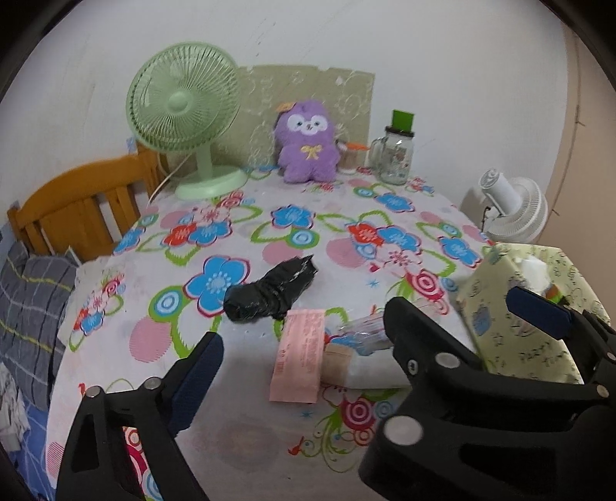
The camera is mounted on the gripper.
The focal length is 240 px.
The depth at point (362, 82) is 470 mm.
The distance from the camera to point (302, 422) is 160 mm.
The distance between the camera and point (414, 81) comes out to 464 mm.
Measured in 3D, the distance from point (258, 160) to point (362, 82) is 359 mm.
